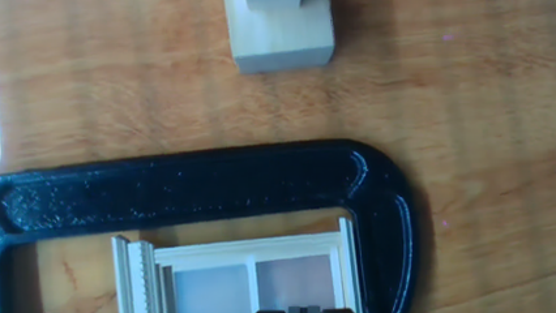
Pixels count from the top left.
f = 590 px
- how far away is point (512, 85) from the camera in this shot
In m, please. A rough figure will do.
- 0.39 metres
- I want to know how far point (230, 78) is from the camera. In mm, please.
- 394 millimetres
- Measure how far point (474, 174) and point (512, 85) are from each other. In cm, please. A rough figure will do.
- 7 centimetres
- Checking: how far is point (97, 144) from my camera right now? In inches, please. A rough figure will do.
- 15 inches
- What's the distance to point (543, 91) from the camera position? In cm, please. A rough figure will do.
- 39 centimetres
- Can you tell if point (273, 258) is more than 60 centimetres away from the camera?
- No
